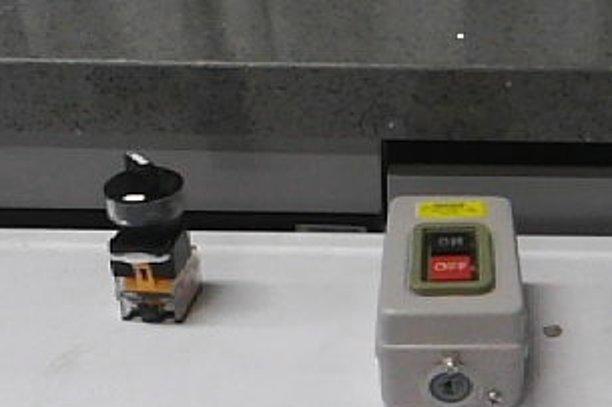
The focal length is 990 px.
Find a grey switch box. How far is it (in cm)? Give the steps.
Pixel: (452, 303)
Endpoints: (380, 303), (524, 303)
Span in the image = 524 − 380 = 144 px
Physical span ≈ 5.5 cm
Distance from the camera = focal length × physical span / span in the image = 990 × 5.5 / 144 = 37.8 cm
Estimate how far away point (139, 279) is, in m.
0.44
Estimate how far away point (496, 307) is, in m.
0.37
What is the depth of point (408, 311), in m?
0.37
